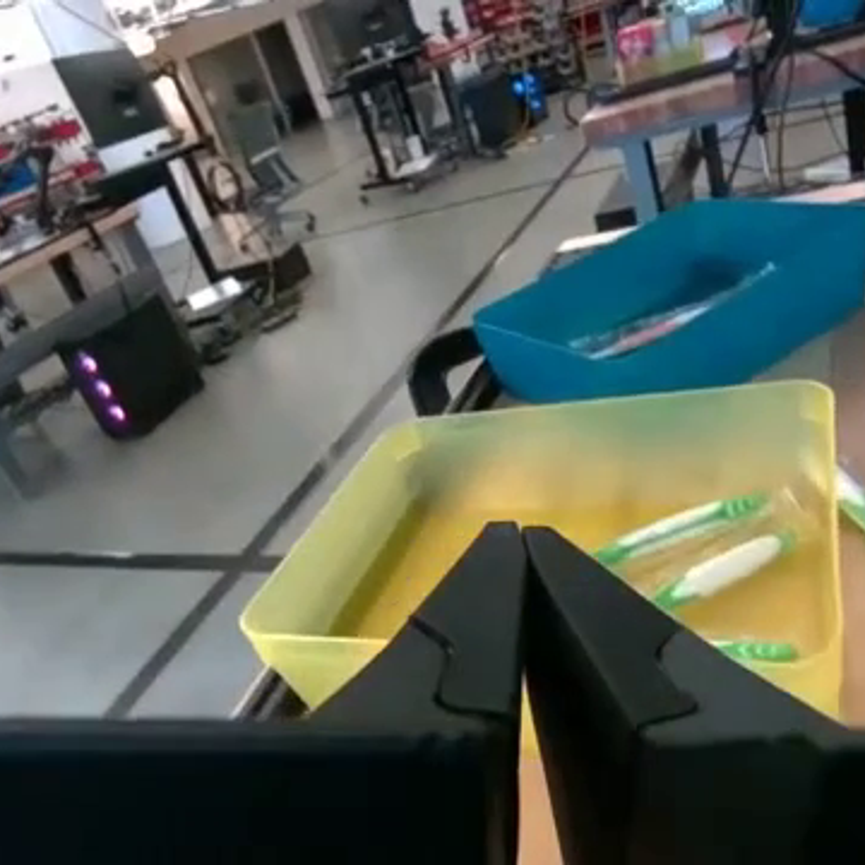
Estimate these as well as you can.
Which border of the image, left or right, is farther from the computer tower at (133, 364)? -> right
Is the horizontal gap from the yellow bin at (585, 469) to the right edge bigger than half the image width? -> no
